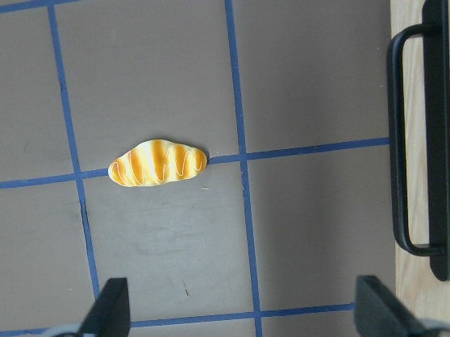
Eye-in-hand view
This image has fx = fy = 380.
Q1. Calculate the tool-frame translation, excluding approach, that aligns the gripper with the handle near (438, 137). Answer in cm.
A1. 17.1 centimeters to the right / 5.1 centimeters up

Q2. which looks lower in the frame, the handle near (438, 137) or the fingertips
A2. the fingertips

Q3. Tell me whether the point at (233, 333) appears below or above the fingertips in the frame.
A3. below

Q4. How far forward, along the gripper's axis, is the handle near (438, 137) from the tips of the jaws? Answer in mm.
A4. approx. 172 millimeters

